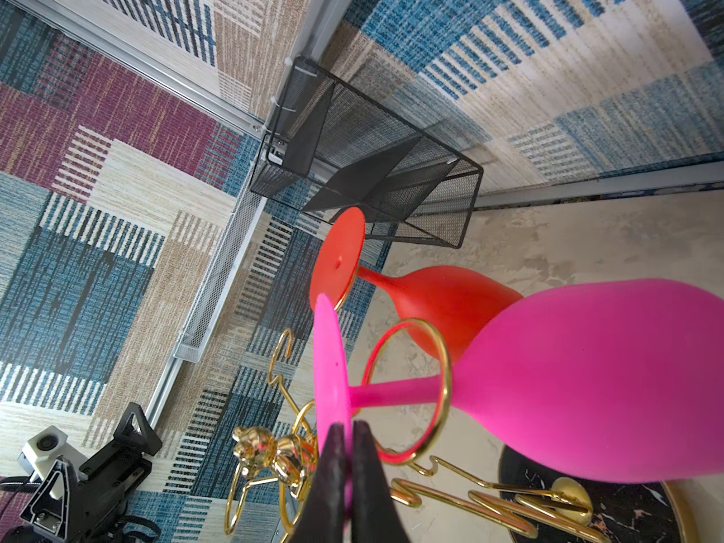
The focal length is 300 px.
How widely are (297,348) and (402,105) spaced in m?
0.606

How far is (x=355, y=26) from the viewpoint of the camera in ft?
1.132

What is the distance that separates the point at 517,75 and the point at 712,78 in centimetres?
14.7

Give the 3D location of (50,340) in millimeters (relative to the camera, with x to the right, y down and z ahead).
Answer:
(-638, 132, 597)

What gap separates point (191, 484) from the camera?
2.438 feet

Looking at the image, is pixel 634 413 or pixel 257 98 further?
pixel 257 98

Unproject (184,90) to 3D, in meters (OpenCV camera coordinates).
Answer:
(-0.382, -0.365, 0.637)

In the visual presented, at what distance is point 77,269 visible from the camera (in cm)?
60.4

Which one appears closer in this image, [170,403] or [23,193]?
[23,193]

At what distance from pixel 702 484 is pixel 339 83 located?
482 millimetres

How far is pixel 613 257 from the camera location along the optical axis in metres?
0.357

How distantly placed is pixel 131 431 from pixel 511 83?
0.644 metres

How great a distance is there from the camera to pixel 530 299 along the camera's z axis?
146 mm

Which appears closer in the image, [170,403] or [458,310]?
[458,310]

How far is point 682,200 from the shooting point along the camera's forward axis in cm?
32.2

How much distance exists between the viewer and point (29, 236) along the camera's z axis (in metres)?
0.568

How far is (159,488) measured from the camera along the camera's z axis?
71.4 cm
